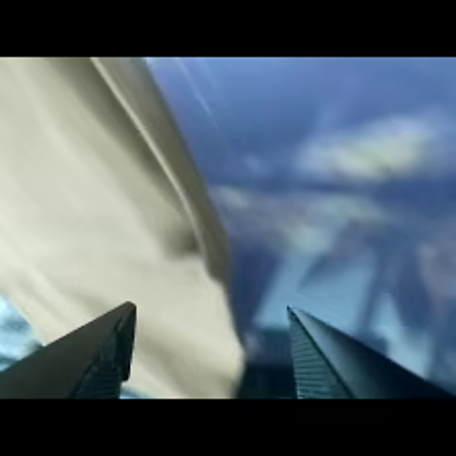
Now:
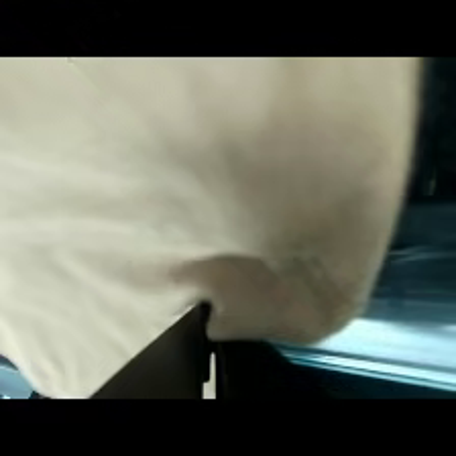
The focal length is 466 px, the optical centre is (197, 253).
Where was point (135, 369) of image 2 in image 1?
on the gripper
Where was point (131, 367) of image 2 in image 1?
on the gripper
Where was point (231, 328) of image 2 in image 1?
on the gripper
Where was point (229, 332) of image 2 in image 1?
on the gripper
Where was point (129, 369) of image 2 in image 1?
on the gripper
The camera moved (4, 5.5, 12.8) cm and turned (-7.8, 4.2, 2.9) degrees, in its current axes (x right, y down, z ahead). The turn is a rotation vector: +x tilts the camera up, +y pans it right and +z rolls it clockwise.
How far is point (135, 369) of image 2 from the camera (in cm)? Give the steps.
In image 1: it moves with the camera, so can't triangulate
Depth by eye ~ 11.0 cm
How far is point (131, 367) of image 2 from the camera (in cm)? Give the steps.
In image 1: it moves with the camera, so can't triangulate
Depth by eye ~ 11.2 cm
